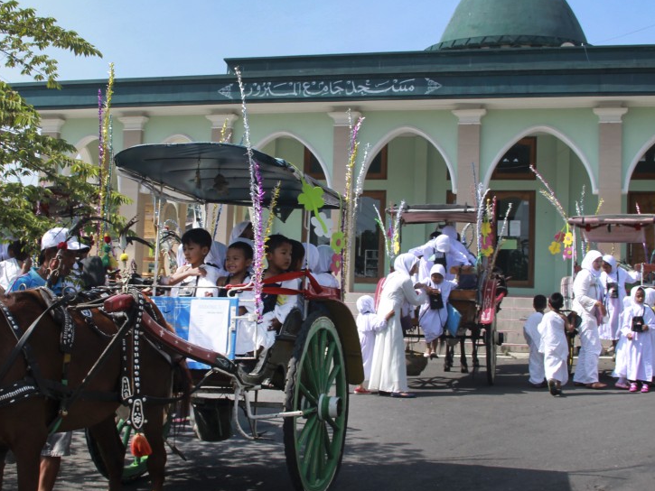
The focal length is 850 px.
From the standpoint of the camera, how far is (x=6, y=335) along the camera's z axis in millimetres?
3717

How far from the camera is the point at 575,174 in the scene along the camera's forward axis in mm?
22823

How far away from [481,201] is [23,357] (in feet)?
37.4

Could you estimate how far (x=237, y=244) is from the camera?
623 centimetres

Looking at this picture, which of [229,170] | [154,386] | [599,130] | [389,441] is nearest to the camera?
[154,386]

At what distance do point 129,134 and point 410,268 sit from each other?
1214 cm

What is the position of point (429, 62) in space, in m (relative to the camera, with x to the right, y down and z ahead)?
(2.49, -4.47, 20.82)

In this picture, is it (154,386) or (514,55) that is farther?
(514,55)

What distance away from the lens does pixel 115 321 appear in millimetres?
4524

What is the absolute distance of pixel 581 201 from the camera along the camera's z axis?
20.7 metres

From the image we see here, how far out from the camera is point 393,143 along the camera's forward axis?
23.6 meters

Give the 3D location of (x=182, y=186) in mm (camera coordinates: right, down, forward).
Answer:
(-1195, -486, 6949)

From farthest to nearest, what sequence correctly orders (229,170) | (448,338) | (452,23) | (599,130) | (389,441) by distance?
(452,23) → (599,130) → (448,338) → (389,441) → (229,170)

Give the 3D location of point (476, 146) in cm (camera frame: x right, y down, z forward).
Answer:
(356, -236, 2038)

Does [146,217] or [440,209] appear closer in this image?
[440,209]

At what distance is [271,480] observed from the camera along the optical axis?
244 inches

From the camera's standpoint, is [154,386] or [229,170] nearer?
[154,386]

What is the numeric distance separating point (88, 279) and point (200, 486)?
1.66 m

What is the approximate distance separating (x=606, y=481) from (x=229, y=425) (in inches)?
112

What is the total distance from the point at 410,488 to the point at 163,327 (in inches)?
90.7

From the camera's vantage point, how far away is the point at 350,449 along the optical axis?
750cm

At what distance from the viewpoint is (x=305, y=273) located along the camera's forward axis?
5.81 m

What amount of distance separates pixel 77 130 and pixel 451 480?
19.1 metres
